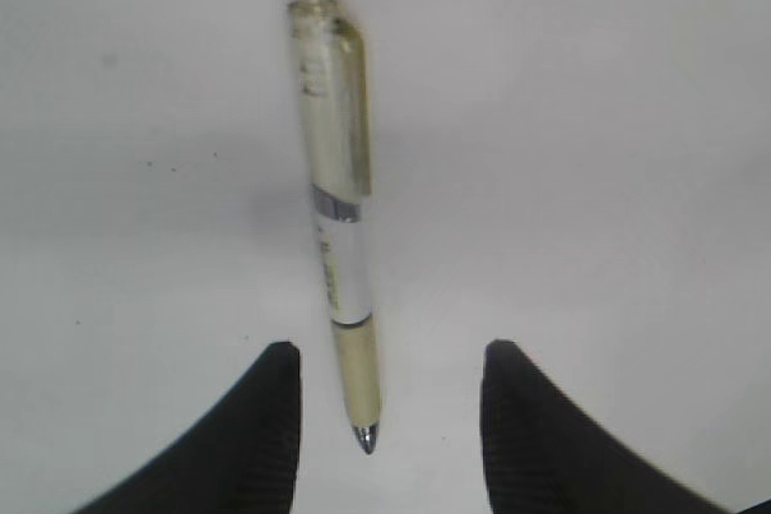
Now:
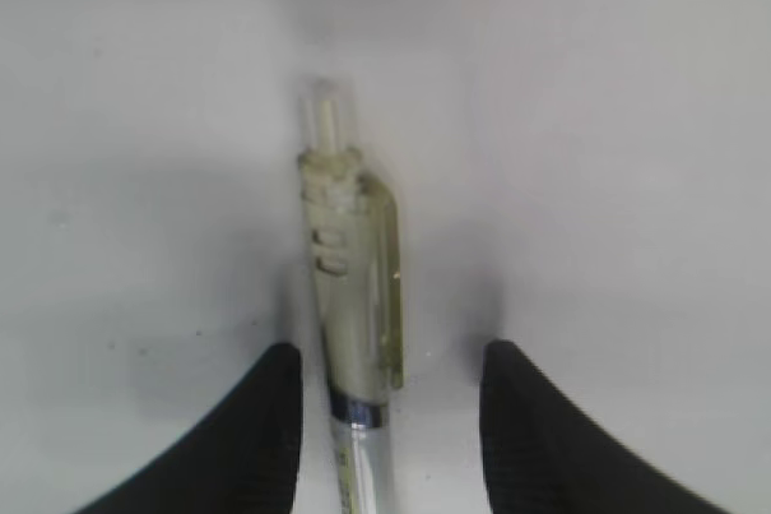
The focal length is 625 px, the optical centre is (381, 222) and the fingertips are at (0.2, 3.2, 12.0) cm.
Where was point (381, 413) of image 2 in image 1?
[356, 211]
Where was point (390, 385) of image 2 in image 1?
[362, 193]
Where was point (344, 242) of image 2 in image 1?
[324, 71]
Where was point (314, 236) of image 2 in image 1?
[301, 66]
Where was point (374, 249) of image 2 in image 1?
[346, 79]
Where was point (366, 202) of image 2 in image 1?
[340, 40]
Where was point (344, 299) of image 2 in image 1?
[324, 116]
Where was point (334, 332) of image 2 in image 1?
[316, 142]
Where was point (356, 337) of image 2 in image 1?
[333, 148]
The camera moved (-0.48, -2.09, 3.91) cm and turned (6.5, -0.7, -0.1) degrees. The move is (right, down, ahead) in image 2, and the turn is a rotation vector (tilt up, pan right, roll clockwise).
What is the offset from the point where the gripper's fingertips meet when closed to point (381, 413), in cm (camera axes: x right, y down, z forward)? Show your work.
Match in image 1: (356, 211)
Lens distortion: small
Without the rotation = (356, 211) rotated by (-6.5, 0.7, 0.1) degrees = (364, 282)
Parallax in y = 282 - 413 = -131 px
Pixels from centre = 282 - 222 = 60 px
Depth = (focal length * move down - pixels from centre * move ahead) / parallax = (625 * (-2.09) - 60 * 3.91) / (-131) = (-1306.25 - 234.6) / (-131) = -1540.85 / (-131) = 11.8 cm
Right of the camera = (x - centre x) * depth / focal length = (381 - 381) * 11.8 / 625 = 0.0 cm
Down from the camera = (y - centre y) * depth / focal length = (413 - 222) * 11.8 / 625 = 3.6 cm
From the fingertips = (right, down, depth) - fingertips = (0.0, 3.6, 11.8) - (0.2, 3.2, 12.0) = (-0.2, 0.4, -0.2) cm
Between the fingers? yes
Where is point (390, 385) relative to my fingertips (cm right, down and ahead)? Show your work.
Match in image 1: (362, 193)
Lens distortion: small
Without the rotation = (362, 193) rotated by (-6.5, 0.7, 0.1) degrees = (370, 264)
Parallax in y = 264 - 385 = -121 px
Pixels from centre = 264 - 222 = 42 px
Depth = (focal length * move down - pixels from centre * move ahead) / parallax = (625 * (-2.09) - 42 * 3.91) / (-121) = (-1306.25 - 164.22) / (-121) = -1470.47 / (-121) = 12.2 cm
Right of the camera = (x - centre x) * depth / focal length = (390 - 381) * 12.2 / 625 = 0.2 cm
Down from the camera = (y - centre y) * depth / focal length = (385 - 222) * 12.2 / 625 = 3.2 cm
From the fingertips = (right, down, depth) - fingertips = (0.2, 3.2, 12.2) - (0.2, 3.2, 12.0) = (0.0, 0.0, 0.2) cm
Between the fingers? yes
